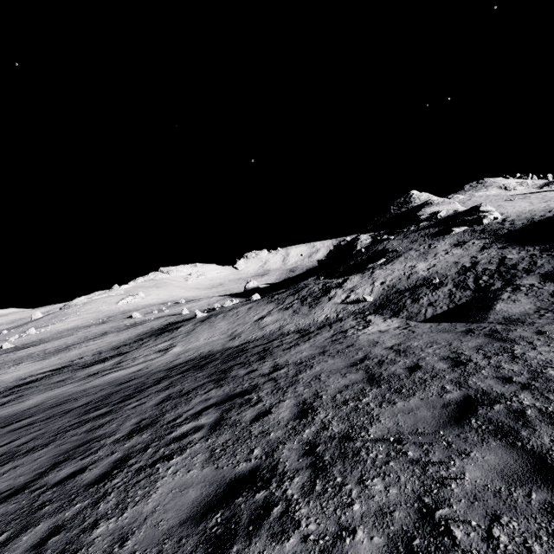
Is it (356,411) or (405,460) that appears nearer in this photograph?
(405,460)

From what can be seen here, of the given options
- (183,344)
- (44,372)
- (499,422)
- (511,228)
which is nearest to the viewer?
(499,422)

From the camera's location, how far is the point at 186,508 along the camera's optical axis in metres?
4.03

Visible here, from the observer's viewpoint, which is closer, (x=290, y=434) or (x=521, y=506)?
(x=521, y=506)

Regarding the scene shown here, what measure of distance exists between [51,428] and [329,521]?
10869 millimetres

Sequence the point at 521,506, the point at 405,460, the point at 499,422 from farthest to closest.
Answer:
the point at 499,422 > the point at 405,460 > the point at 521,506

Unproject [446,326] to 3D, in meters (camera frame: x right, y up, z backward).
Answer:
(6.95, -2.04, -11.38)

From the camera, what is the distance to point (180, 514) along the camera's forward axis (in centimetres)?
393

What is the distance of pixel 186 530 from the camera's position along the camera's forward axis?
363 centimetres

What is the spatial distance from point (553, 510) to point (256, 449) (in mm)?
4039

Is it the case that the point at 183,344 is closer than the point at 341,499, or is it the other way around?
the point at 341,499

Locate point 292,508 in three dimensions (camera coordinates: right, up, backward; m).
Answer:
(0.20, -2.99, -3.58)

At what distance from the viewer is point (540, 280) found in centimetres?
1395

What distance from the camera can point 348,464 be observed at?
416cm

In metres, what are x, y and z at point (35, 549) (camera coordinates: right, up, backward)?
(-3.41, -3.85, -3.92)

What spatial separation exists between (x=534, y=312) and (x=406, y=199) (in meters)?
65.7

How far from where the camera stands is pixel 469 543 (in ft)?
8.61

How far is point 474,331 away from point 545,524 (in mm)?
8013

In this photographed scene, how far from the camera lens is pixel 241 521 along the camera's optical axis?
3564 mm

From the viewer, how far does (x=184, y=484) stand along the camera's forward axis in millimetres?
4602

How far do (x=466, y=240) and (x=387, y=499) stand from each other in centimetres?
3491

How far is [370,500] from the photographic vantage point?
3.39 meters

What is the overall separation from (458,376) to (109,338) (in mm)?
44750
